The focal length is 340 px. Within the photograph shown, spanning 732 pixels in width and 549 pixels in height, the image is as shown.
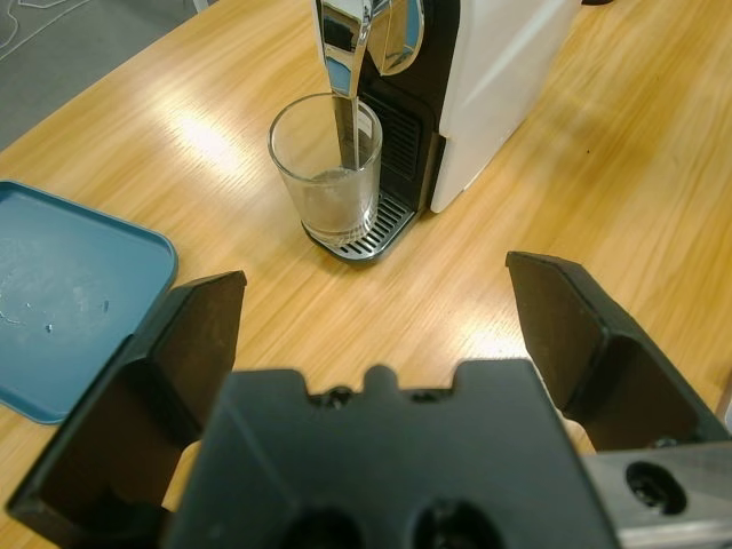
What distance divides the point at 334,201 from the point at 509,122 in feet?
0.65

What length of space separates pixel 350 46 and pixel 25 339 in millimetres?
337

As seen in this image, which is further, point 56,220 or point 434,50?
point 56,220

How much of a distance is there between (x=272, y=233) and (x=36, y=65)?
2176 mm

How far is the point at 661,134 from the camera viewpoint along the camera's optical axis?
35.6 centimetres

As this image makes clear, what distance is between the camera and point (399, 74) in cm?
19.1

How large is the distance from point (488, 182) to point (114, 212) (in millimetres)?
361

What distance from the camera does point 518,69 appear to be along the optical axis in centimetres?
23.7

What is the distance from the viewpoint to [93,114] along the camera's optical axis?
0.37 metres

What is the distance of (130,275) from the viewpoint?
0.968 ft

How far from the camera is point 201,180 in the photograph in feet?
1.10

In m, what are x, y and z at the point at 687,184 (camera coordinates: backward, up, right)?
(-0.332, 0.112, 0.314)

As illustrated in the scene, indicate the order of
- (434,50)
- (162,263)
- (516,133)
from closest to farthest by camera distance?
(434,50), (162,263), (516,133)

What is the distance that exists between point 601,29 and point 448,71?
0.41 metres

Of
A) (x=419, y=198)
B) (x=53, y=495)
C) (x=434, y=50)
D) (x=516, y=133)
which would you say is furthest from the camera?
(x=516, y=133)

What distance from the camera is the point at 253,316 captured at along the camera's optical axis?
0.936ft

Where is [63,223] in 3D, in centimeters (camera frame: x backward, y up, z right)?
(-31.3, 6.8, -29.0)

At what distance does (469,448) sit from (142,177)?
0.40m

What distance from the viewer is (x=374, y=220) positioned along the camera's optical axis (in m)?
0.28

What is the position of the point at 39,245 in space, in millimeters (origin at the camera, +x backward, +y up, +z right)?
(-305, 47, -306)

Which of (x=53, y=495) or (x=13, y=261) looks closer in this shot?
(x=53, y=495)

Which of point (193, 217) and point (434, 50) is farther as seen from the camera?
point (193, 217)

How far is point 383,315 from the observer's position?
0.937 feet
